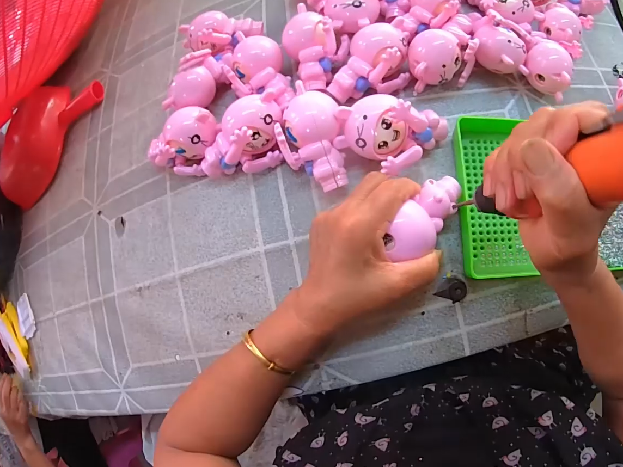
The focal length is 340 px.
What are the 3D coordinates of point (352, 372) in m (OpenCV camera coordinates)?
(0.034, 0.127, 0.287)

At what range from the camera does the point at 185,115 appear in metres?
0.30

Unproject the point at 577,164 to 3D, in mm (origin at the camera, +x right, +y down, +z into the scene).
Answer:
(113, -34, 111)

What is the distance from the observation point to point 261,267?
320mm

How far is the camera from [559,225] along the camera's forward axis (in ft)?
0.39

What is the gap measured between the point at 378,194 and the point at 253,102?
148mm

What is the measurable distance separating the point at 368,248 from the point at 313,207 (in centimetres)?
10.3

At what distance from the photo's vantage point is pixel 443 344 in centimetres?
27.1

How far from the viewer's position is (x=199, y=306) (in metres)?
0.33

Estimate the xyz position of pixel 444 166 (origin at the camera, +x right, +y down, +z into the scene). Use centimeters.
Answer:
(12.2, -6.6, 29.4)

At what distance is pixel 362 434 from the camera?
0.20 metres

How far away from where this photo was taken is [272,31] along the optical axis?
0.36 metres

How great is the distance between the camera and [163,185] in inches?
14.10

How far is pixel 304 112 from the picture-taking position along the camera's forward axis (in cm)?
27.7
